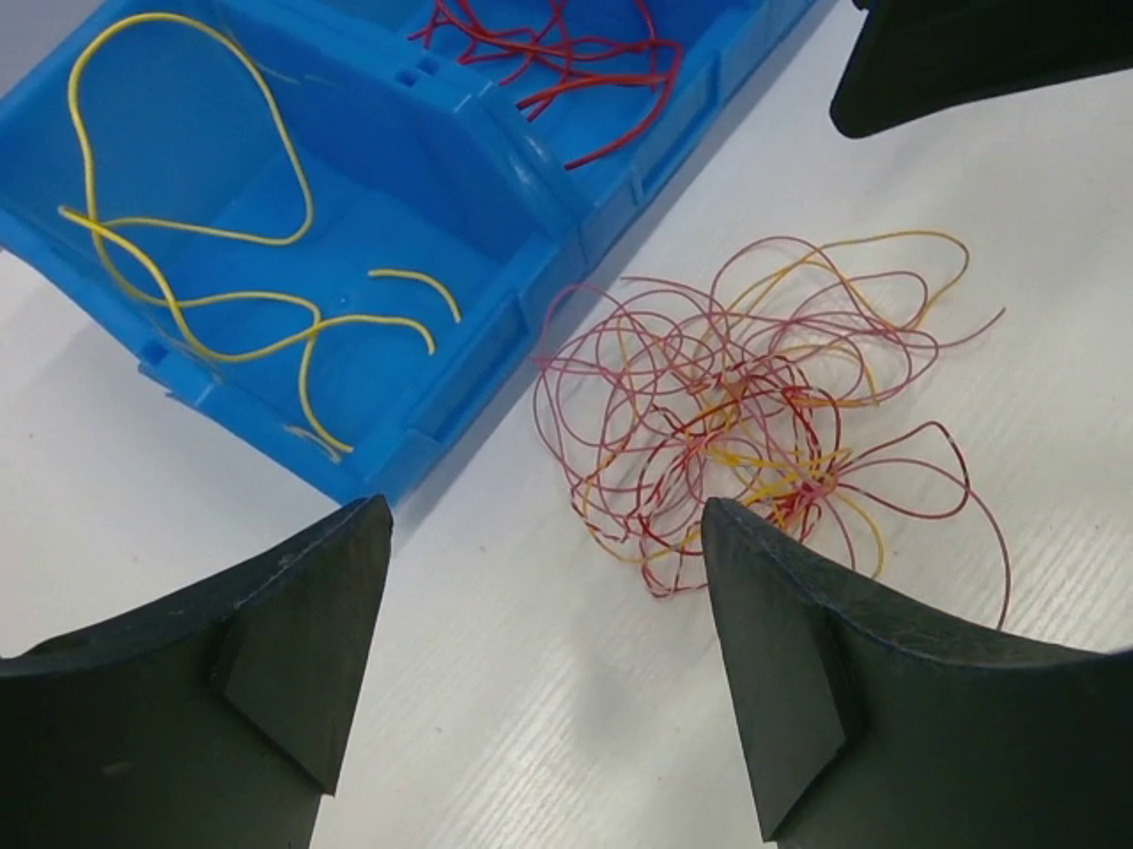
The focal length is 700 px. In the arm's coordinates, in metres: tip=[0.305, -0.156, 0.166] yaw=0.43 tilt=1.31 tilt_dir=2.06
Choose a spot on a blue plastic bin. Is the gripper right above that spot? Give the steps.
Blue plastic bin: pixel (434, 181)
Spot straight below the gripper: (634, 618)
Gap right in the picture ≈ -0.076 m
Gap up in the picture ≈ 0.191 m
Picture right, in the arm's axes = (cos(yaw), sin(yaw)) = (cos(0.43), sin(0.43)) = (0.909, 0.417)
Picture up, in the arm's axes = (-sin(yaw), cos(yaw)) = (-0.417, 0.909)
Move = gap right · picture right + gap up · picture up = -0.076 · (0.909, 0.417) + 0.191 · (-0.417, 0.909) = (-0.149, 0.142) m
Goal = tip + move = (0.305, -0.156) + (-0.149, 0.142) = (0.156, -0.014) m
Distance to move = √((-0.149)² + 0.142²) = 0.206 m
Lined up (within 0.02 m)? 0.206 ≥ 0.02, so no
